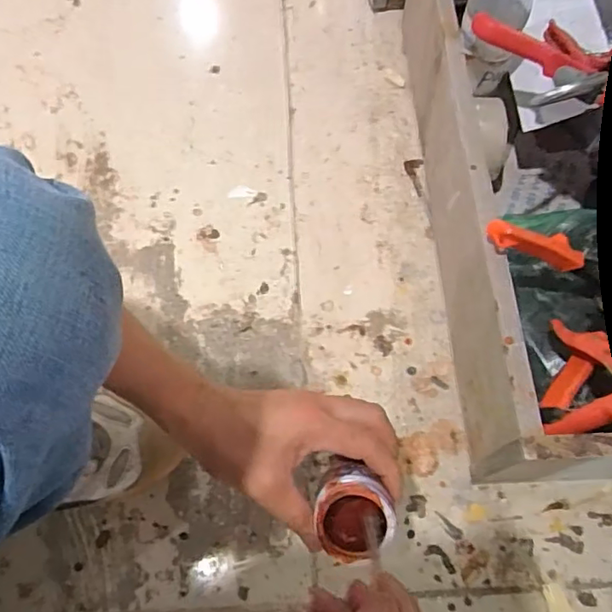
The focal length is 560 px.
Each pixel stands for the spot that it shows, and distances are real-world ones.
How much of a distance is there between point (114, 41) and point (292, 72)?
10.02 inches

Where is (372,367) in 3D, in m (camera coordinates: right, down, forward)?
(0.070, 0.065, 0.595)

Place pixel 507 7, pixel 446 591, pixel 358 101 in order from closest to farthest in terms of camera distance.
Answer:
pixel 446 591 → pixel 507 7 → pixel 358 101

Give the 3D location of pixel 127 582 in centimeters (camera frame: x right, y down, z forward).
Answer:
(-16.3, 25.2, 51.5)

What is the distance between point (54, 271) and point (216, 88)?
2.103 feet

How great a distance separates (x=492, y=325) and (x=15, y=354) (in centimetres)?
38.4

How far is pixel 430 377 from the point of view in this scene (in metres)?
0.589

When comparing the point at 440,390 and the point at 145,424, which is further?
the point at 440,390

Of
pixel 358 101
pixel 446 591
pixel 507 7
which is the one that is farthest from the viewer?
pixel 358 101

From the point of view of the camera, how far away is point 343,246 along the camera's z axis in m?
0.655

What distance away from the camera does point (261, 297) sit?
629mm

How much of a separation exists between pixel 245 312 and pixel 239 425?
0.256 meters

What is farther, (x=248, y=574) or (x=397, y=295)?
(x=397, y=295)

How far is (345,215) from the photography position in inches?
26.44

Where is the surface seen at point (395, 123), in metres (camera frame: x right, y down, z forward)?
(0.115, -0.234, 0.722)

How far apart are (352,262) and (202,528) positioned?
0.321 meters

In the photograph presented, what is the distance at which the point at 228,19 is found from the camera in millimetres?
808

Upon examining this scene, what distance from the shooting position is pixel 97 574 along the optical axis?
51.9cm

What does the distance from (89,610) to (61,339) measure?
43.5 centimetres

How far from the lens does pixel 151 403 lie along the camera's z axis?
0.382 m

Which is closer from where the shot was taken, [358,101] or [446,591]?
[446,591]

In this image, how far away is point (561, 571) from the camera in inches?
20.12

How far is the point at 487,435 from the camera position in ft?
1.593
